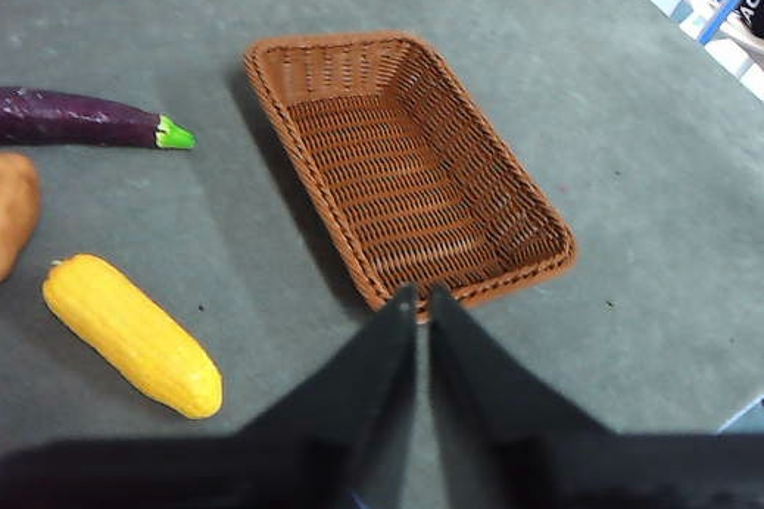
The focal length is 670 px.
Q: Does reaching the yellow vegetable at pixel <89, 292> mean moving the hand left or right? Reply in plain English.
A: Compared with the jaws, the yellow vegetable at pixel <89, 292> is off to the left.
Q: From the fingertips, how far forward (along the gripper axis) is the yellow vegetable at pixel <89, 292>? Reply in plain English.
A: Counting only the direction the gripper points, the yellow vegetable at pixel <89, 292> is ahead of the jaw tips by 23.4 cm.
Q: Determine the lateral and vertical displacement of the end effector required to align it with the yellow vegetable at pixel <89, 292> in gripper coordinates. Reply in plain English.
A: The alignment correction needed for the yellow vegetable at pixel <89, 292> in the tool frame is 19.7 cm left and 13.5 cm down.
